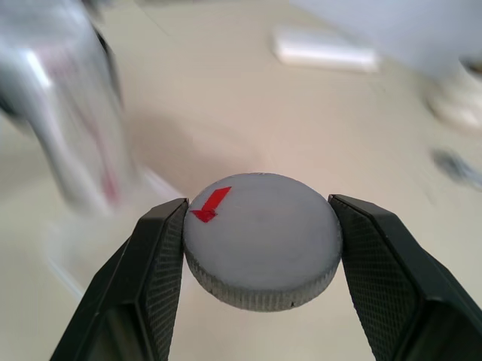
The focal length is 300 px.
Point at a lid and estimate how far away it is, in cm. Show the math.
Pixel: (262, 238)
Edge pixels: (184, 242), (342, 242)
Size in pixels = 342 - 184 = 158 px
Actual size ~ 4.6 cm
Depth = focal length * actual size / size in pixels = 300 * 4.6 / 158 = 8.7 cm
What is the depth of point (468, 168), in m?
0.39
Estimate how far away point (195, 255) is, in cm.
8.1
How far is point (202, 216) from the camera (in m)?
0.09
